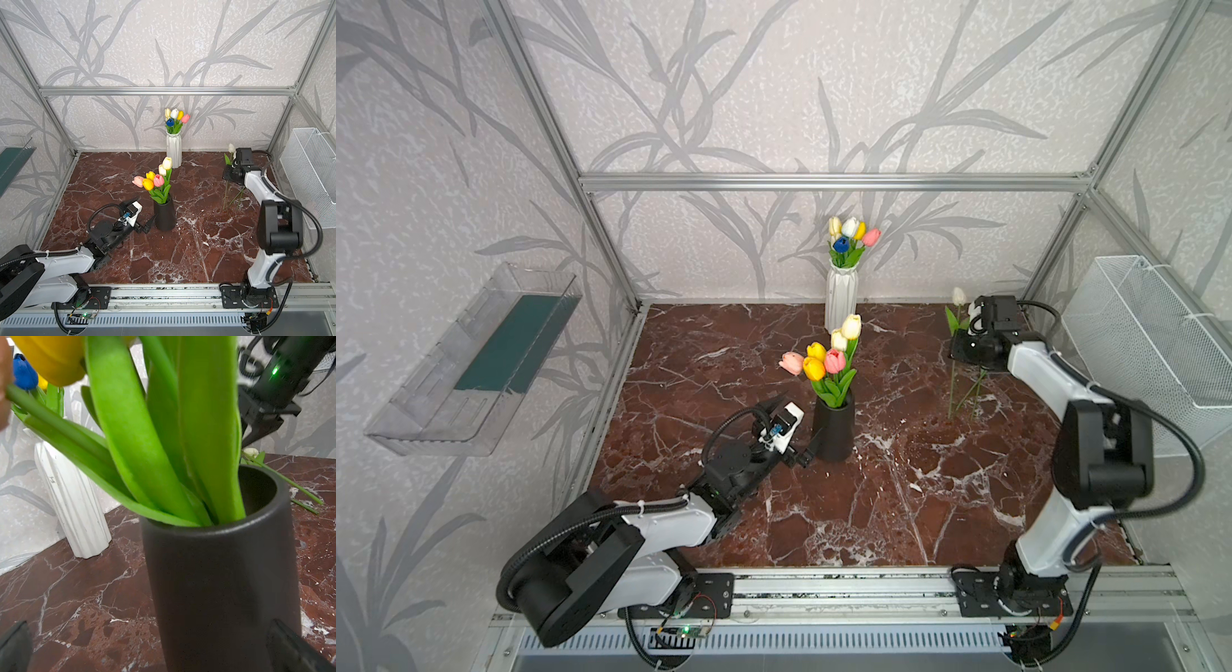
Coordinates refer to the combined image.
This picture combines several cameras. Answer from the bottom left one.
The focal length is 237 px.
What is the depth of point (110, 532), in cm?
52.9
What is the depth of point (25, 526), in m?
0.542
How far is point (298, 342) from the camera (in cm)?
29.6
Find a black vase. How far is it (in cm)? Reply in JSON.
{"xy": [222, 581], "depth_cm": 9.2}
